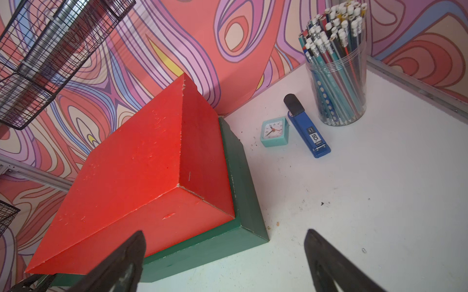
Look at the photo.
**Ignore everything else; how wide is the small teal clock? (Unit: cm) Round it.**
~7 cm

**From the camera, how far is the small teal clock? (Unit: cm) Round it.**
~42 cm

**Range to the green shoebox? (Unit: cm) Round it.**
~25 cm

